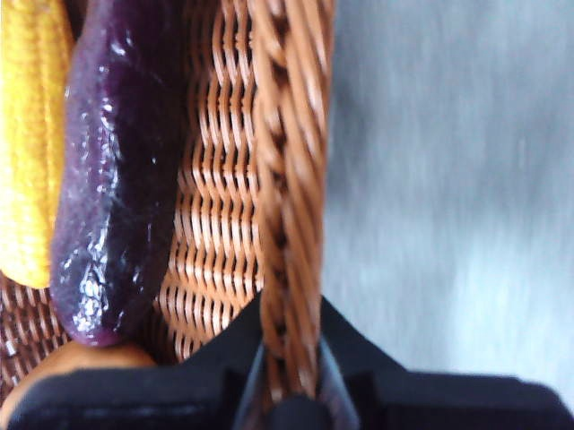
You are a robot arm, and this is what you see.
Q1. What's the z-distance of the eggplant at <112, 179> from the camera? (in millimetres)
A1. 122 millimetres

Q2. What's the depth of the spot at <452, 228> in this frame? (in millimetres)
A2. 153 millimetres

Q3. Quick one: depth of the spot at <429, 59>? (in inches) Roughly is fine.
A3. 6 inches

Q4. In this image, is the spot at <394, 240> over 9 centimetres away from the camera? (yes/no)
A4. yes

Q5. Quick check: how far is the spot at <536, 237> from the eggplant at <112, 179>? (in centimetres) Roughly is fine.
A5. 14 centimetres

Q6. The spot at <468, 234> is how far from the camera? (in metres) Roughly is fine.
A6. 0.15 metres

